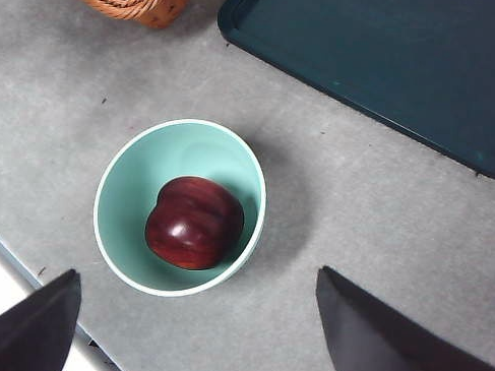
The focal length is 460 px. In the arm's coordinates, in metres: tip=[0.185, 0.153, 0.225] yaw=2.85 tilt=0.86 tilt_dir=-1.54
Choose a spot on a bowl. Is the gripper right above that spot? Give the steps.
Bowl: at (120, 190)
Spot straight below the gripper: (305, 344)
Gap right in the image ≈ -0.114 m
Gap up in the image ≈ 0.102 m
Image right, in the arm's axes = (cos(yaw), sin(yaw)) = (cos(2.85), sin(2.85)) = (-0.958, 0.287)
Image up, in the arm's axes = (-sin(yaw), cos(yaw)) = (-0.287, -0.958)
Move = gap right × image right + gap up × image up = -0.114 × (-0.958, 0.287) + 0.102 × (-0.287, -0.958) = (0.080, -0.130) m
New position = tip + move = (0.185, 0.153) + (0.080, -0.130) = (0.265, 0.023) m
Distance to move = √(0.080² + (-0.130)²) = 0.153 m
Lined up (within 0.02 m)? 0.153 ≥ 0.02, so no
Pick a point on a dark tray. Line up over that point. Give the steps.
Dark tray: at (393, 22)
Spot straight below the gripper: (305, 344)
Gap right in the image ≈ 0.089 m
Gap up in the image ≈ 0.228 m
Image right, in the arm's axes = (cos(yaw), sin(yaw)) = (cos(2.85), sin(2.85)) = (-0.958, 0.287)
Image up, in the arm's axes = (-sin(yaw), cos(yaw)) = (-0.287, -0.958)
Move = gap right × image right + gap up × image up = 0.089 × (-0.958, 0.287) + 0.228 × (-0.287, -0.958) = (-0.151, -0.193) m
New position = tip + move = (0.185, 0.153) + (-0.151, -0.193) = (0.034, -0.040) m
Distance to move = √((-0.151)² + (-0.193)²) = 0.245 m
Lined up before moving (within 0.02 m)? 0.245 ≥ 0.02, so no
